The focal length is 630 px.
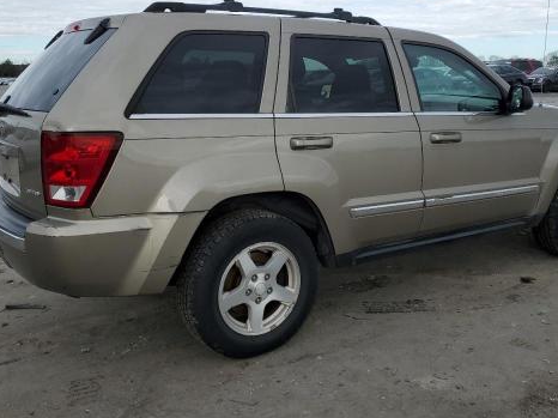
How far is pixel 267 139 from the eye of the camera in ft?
11.1

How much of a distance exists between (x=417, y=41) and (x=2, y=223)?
8.99 ft

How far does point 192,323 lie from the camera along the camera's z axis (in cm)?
329

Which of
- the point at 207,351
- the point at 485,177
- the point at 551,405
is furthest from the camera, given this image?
the point at 485,177

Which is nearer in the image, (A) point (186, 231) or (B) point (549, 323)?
(A) point (186, 231)

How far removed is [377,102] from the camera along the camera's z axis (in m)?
3.87

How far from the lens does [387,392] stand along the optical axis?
310 centimetres

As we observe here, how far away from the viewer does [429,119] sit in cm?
401

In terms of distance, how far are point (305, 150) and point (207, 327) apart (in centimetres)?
108

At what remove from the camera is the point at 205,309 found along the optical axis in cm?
327

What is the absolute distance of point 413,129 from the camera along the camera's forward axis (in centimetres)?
392

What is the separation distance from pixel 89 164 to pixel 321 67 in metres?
1.50

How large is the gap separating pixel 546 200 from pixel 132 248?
3.22m

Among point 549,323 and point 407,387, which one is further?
point 549,323

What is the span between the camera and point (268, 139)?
11.1ft

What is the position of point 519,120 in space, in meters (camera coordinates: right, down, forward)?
(1.73, -0.64, 4.49)

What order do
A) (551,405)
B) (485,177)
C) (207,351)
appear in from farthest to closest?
(485,177)
(207,351)
(551,405)

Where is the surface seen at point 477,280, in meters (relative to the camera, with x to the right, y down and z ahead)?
(1.44, 0.52, 4.60)

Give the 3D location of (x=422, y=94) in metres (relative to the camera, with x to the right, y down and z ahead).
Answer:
(0.93, -0.75, 4.06)

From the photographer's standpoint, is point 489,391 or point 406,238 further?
point 406,238

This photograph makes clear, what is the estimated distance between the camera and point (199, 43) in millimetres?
3310

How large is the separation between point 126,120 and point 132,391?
4.38 ft

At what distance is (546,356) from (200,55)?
2448 millimetres
